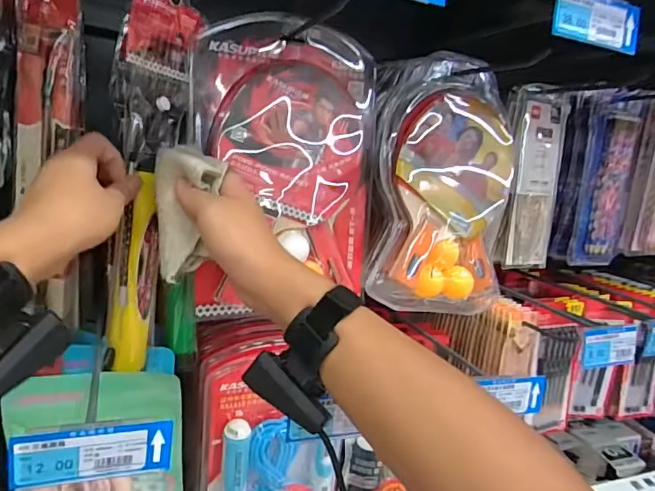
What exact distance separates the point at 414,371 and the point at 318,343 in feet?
0.219

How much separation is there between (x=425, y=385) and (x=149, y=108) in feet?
1.070

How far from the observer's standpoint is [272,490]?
1.830 ft

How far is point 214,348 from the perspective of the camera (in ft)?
1.876

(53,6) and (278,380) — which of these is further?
(53,6)

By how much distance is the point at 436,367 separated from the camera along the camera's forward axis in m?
0.309

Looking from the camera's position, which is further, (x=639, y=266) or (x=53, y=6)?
(x=639, y=266)

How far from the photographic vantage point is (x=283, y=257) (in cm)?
35.7

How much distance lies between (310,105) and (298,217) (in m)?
0.114

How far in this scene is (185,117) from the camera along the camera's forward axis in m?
0.475

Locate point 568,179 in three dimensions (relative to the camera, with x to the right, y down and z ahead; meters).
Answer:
(0.339, -0.092, 0.683)

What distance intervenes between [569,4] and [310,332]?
13.55 inches

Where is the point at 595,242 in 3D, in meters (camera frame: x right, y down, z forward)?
(0.368, -0.005, 0.669)

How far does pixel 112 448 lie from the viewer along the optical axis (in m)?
0.336

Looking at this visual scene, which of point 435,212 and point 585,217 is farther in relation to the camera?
point 585,217

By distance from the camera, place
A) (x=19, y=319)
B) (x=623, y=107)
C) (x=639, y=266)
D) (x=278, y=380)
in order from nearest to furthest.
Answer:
1. (x=19, y=319)
2. (x=278, y=380)
3. (x=623, y=107)
4. (x=639, y=266)

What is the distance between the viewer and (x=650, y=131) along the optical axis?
0.686 meters

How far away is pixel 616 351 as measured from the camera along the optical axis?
0.529 metres

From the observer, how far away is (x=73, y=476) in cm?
33.0

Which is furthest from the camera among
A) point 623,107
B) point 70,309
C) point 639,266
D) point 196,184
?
point 639,266

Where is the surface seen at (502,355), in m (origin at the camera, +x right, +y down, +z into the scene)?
(0.230, 0.145, 0.641)

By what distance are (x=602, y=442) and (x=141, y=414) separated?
0.976 meters

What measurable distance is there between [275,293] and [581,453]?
3.036 feet
